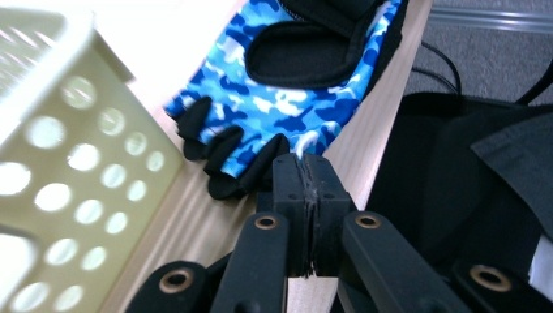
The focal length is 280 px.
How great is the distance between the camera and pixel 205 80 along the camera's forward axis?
5.62 inches

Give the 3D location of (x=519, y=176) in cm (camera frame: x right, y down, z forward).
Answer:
(16.7, 1.4, 19.3)

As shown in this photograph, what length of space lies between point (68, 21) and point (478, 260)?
23.8cm

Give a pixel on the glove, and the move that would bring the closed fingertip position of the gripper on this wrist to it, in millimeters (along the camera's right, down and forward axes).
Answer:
[287,98], offset (-5, -34, 16)

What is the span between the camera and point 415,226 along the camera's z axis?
23.5cm

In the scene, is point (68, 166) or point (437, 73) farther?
point (437, 73)

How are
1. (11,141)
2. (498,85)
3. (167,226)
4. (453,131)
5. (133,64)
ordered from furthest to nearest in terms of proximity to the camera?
(498,85) > (453,131) > (133,64) > (167,226) > (11,141)

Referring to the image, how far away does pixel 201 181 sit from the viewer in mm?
145

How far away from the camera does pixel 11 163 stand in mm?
75

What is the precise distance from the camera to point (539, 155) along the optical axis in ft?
0.644

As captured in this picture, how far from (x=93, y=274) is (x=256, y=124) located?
3.58 inches

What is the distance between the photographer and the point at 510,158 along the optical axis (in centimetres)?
20.3

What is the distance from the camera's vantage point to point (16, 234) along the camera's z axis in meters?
0.081

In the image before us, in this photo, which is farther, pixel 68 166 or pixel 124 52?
pixel 124 52

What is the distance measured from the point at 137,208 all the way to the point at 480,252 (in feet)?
0.676

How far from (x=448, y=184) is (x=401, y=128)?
65mm

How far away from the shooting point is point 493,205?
0.196 meters

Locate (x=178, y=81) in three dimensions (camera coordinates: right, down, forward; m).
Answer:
(-0.065, -0.049, 0.185)
